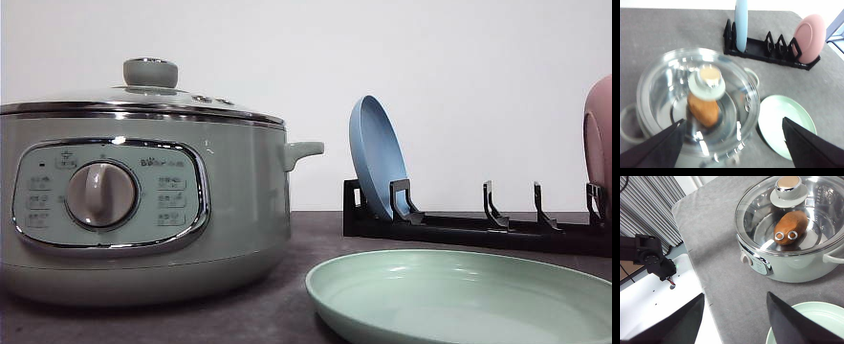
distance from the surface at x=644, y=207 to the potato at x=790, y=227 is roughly 142 centimetres
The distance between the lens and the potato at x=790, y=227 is 35 centimetres.
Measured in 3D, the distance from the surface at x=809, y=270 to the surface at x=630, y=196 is 147 centimetres.
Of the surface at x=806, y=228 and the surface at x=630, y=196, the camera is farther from the surface at x=630, y=196.
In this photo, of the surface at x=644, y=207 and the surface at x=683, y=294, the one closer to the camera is the surface at x=683, y=294.
